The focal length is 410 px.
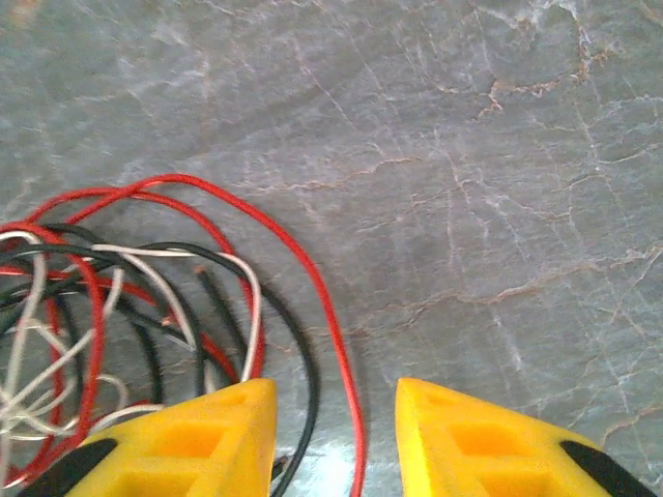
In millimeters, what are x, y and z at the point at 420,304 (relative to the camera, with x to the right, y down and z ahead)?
(30, 21, 143)

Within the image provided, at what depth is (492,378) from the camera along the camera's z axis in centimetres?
13.9

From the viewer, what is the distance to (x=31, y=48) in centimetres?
16.7

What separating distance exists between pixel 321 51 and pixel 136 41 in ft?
0.248

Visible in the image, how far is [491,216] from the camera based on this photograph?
140 millimetres

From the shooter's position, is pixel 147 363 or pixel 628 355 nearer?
pixel 628 355

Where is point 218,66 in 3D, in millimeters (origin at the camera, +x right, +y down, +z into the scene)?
(-45, -69, 155)

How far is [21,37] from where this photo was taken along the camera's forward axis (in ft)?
0.549

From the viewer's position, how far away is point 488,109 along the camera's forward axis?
14.1 centimetres

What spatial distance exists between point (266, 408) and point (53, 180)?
5.69 inches

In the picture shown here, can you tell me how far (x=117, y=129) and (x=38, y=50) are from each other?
0.050 m

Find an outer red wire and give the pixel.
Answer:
[339,343]

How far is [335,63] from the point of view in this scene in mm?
149

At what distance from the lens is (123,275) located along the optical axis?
0.153 metres

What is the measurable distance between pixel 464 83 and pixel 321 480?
15.2 centimetres

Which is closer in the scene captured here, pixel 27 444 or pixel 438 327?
pixel 438 327

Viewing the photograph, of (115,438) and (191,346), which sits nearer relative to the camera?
(115,438)

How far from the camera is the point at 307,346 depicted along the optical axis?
0.147 m
